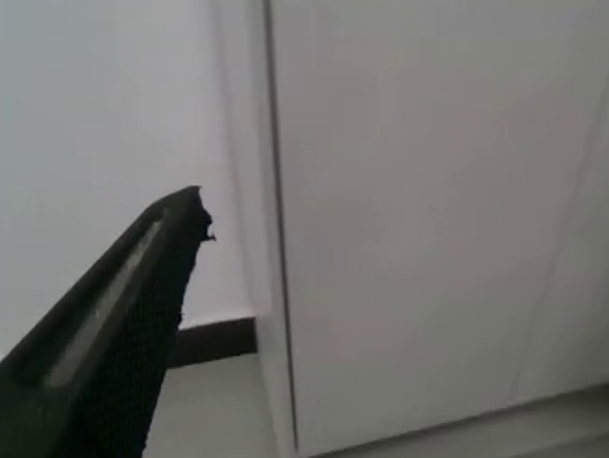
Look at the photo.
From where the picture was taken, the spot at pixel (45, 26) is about 48.5 cm away.
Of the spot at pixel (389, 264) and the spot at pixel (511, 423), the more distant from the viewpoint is the spot at pixel (511, 423).
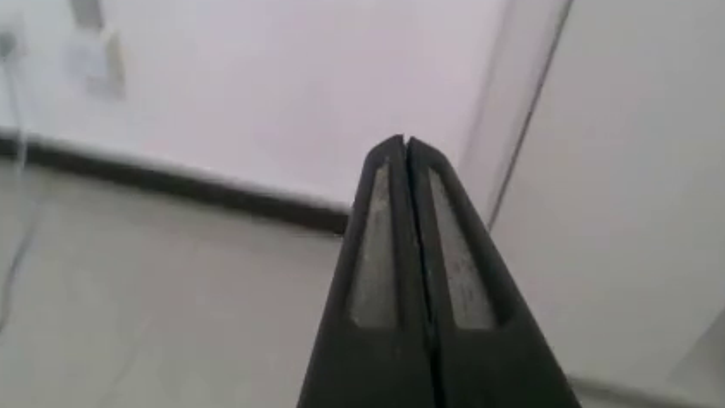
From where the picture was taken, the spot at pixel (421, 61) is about 61.7 cm away.
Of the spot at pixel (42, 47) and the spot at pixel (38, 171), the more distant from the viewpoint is the spot at pixel (38, 171).
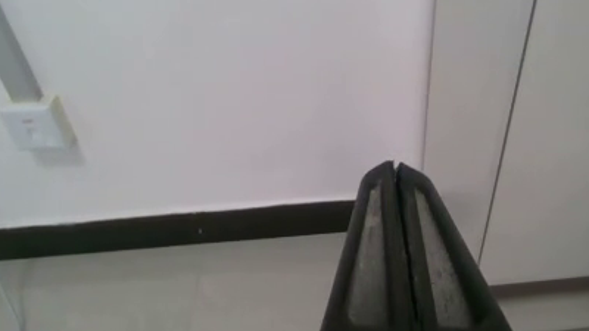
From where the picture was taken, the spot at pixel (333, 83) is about 59.9 cm away.
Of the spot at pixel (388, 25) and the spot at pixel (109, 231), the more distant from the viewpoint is the spot at pixel (109, 231).
